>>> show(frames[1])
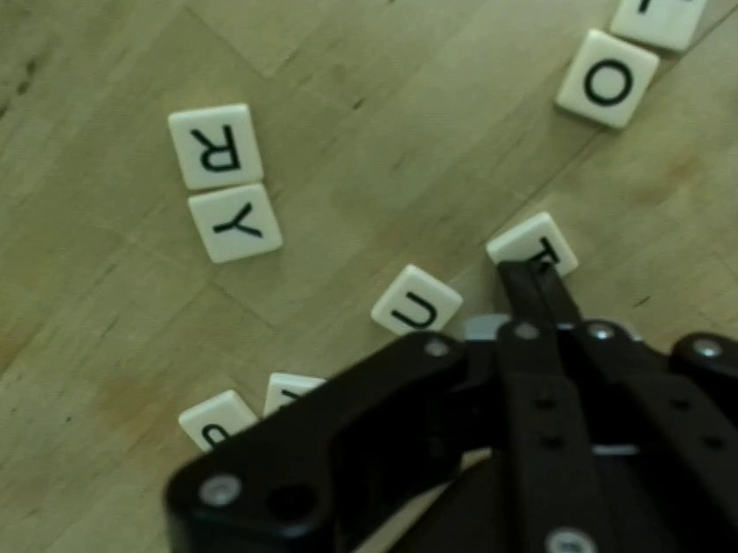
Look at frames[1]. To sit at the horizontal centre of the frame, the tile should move left.
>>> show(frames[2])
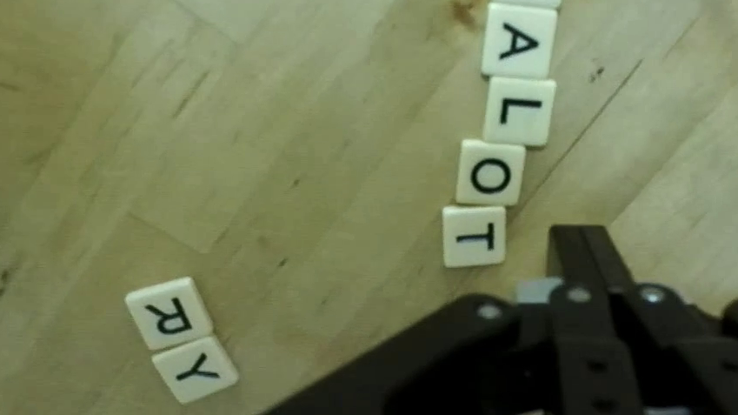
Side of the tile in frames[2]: right.
